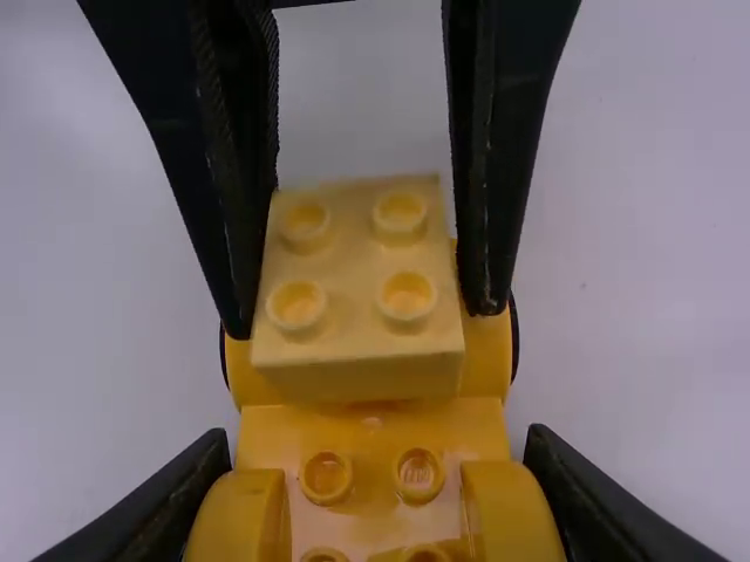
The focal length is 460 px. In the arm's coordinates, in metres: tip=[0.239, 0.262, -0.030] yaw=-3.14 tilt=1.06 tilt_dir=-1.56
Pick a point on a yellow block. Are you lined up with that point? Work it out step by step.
Yellow block: pixel (240, 526)
Where the gripper would land if lowered straight down: (379, 454)
Offset right in the picture: about -0.021 m
Offset up in the picture: about -0.016 m
Picture right, in the arm's axes = (cos(yaw), sin(yaw)) = (cos(-3.14), sin(-3.14)) = (-1.000, -0.002)
Picture up, in the arm's axes = (-sin(yaw), cos(yaw)) = (0.002, -1.000)
Move = offset right * picture right + offset up * picture up = -0.021 * (-1.000, -0.002) + (-0.016) * (0.002, -1.000) = (0.021, 0.016) m
Goal = tip + move = (0.239, 0.262) + (0.021, 0.016) = (0.260, 0.278) m
Length of the move = sqrt(0.021^2 + 0.016^2) = 0.026 m
Lined up (within 0.02 m)? 0.026 >= 0.02, so no
